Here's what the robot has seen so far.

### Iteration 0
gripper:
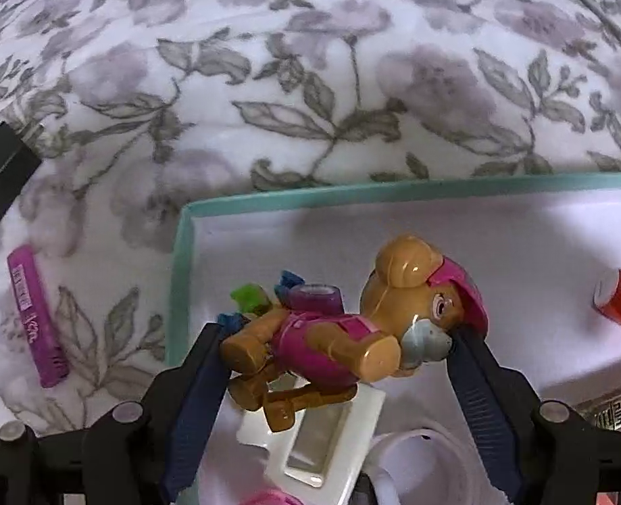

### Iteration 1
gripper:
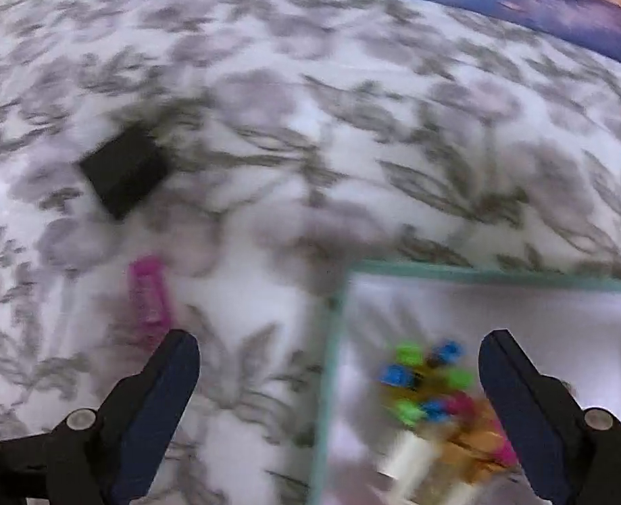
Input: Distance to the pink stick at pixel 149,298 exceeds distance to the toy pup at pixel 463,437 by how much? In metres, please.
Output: 0.068 m
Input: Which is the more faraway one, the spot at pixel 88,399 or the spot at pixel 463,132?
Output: the spot at pixel 463,132
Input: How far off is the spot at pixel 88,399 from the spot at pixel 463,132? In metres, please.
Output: 0.289 m
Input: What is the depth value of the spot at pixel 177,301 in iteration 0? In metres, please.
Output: 0.167 m
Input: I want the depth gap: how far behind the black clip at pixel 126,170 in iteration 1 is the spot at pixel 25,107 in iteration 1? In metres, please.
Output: 0.061 m
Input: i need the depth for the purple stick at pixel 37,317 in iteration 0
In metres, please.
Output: 0.183 m
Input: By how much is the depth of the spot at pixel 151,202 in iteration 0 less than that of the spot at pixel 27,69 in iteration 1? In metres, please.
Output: 0.098 m
